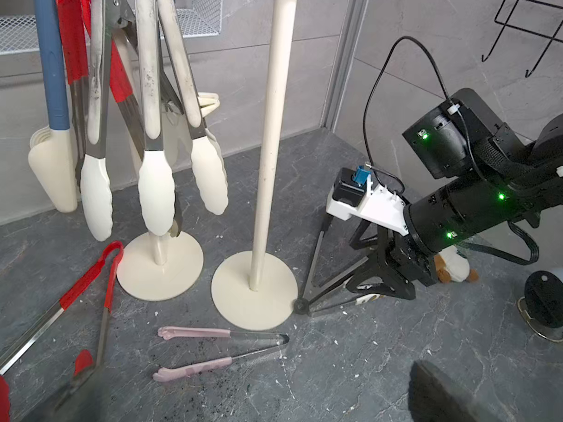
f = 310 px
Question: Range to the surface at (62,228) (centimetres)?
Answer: 52.6 centimetres

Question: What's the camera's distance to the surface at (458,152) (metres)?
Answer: 0.310 metres

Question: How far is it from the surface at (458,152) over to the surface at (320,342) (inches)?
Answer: 11.7 inches

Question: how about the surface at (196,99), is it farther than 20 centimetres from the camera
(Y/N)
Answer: Y

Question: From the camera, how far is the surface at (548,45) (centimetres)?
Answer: 54.6 centimetres

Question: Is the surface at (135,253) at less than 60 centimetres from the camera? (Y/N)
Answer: Y

